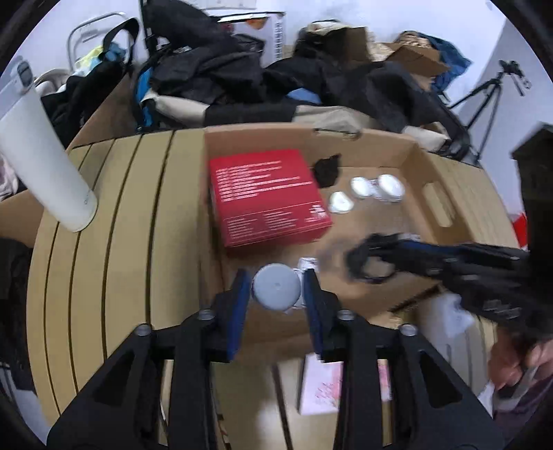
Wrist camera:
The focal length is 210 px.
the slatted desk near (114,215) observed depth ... 21 cm
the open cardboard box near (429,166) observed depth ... 25 cm
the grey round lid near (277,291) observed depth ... 10 cm
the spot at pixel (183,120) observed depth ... 34 cm
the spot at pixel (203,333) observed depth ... 7 cm
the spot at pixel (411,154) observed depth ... 28 cm
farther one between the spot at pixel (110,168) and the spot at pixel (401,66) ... the spot at pixel (401,66)
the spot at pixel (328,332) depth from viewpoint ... 7 cm
